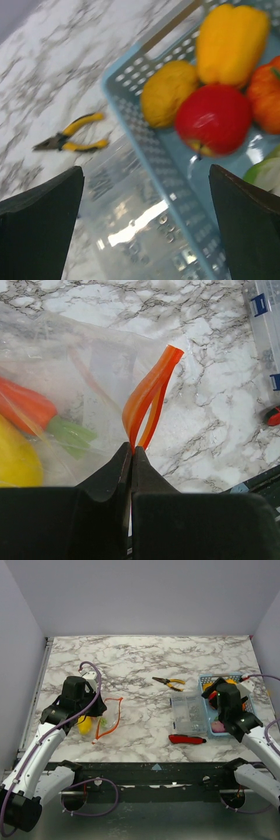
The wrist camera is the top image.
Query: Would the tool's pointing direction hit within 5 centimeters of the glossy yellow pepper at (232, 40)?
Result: nope
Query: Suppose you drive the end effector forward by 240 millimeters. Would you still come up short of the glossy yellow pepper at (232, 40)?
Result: nope
